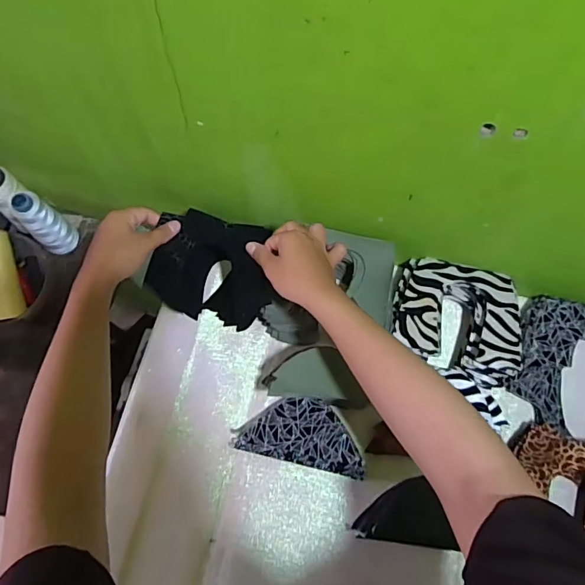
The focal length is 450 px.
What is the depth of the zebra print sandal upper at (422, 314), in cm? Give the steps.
Edges: (392, 322), (520, 322)
Real size ≈ 16.4 cm
Apparent size = 520 - 392 = 128 px
Depth = focal length × real size / apparent size = 450 × 16.4 / 128 = 57.7 cm
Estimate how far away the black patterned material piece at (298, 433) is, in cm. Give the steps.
Edges: (233, 432), (364, 464)
Real size ≈ 16.2 cm
Apparent size = √((364 - 233)² + (464 - 432)²) = 135 px
Depth = focal length × real size / apparent size = 450 × 16.2 / 135 = 54.0 cm
